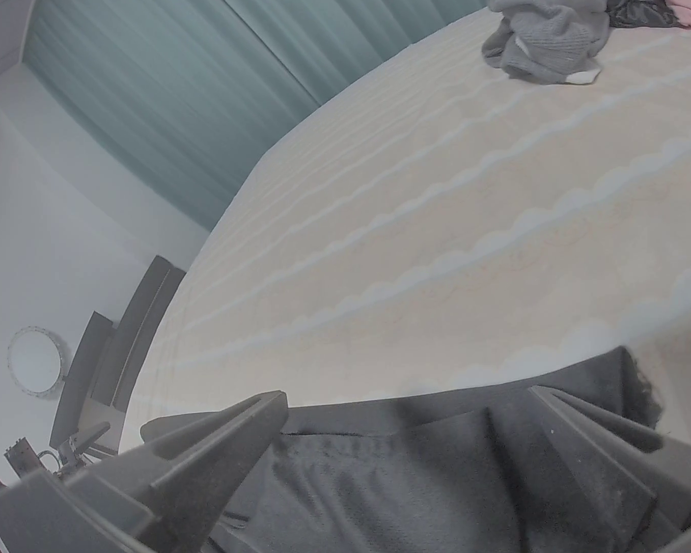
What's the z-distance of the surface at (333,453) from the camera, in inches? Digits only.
5.1

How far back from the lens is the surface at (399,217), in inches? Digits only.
8.4

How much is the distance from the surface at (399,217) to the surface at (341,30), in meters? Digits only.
1.390

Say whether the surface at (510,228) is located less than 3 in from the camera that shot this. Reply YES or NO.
NO

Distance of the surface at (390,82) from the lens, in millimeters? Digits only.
545

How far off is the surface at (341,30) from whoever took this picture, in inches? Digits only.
39.4

